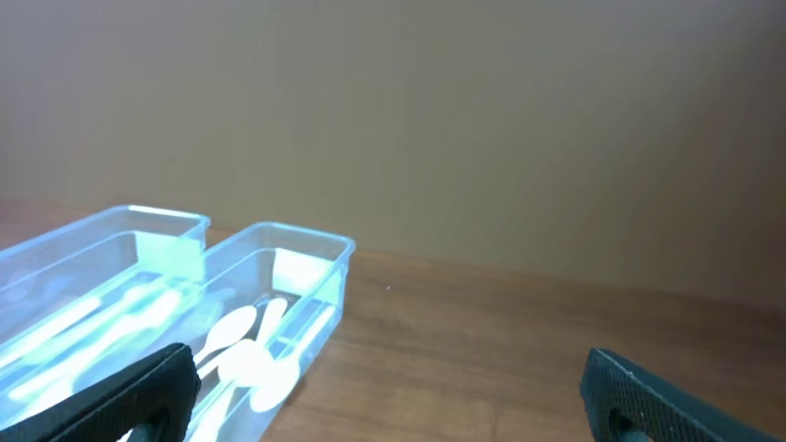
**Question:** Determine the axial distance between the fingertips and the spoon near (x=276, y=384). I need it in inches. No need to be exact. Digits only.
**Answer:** 7

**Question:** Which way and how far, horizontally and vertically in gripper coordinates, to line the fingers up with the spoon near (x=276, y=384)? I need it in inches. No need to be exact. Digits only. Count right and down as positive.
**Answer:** [-4, 8]

